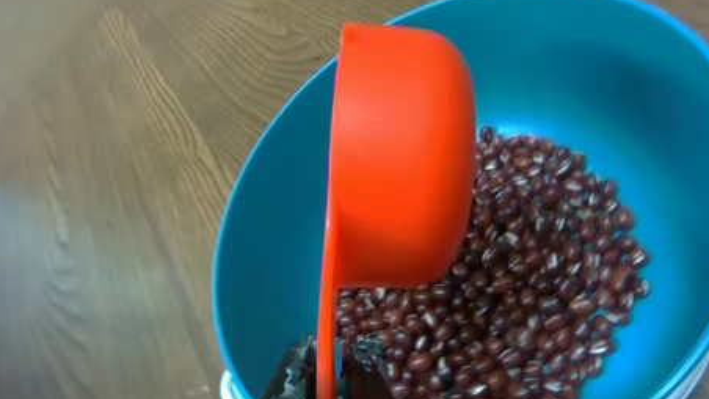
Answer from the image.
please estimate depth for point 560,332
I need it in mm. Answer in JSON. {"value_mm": 167}
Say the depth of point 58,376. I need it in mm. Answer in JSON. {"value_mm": 373}
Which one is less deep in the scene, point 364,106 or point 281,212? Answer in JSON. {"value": "point 364,106"}
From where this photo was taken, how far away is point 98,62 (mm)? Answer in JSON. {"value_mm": 687}
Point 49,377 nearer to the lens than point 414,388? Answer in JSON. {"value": false}
